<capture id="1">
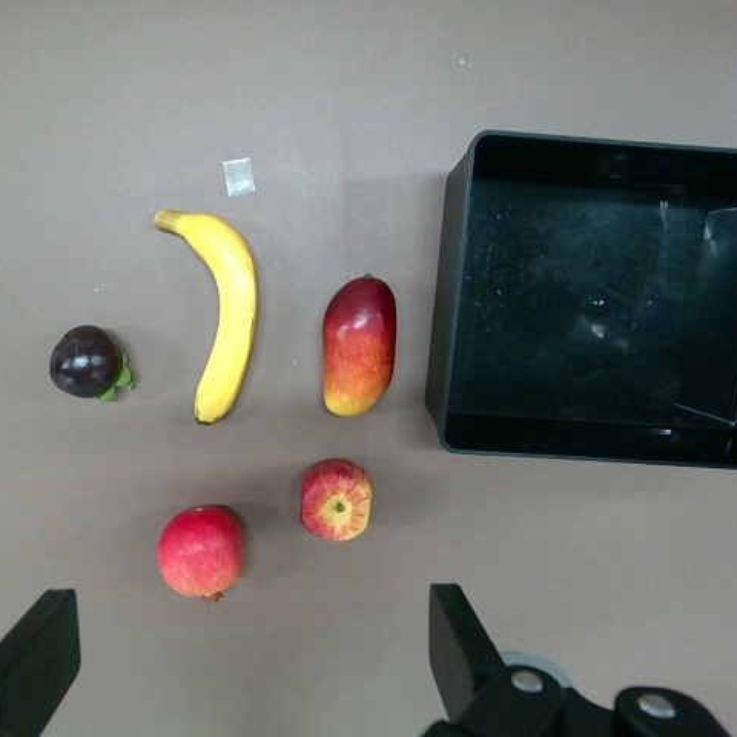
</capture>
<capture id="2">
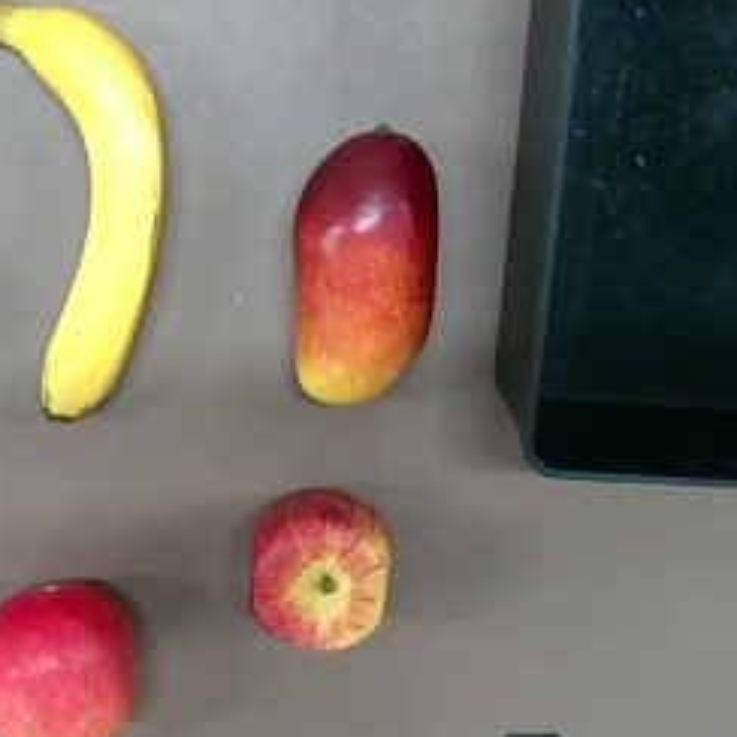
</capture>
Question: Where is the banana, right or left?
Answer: left

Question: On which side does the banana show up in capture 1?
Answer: left

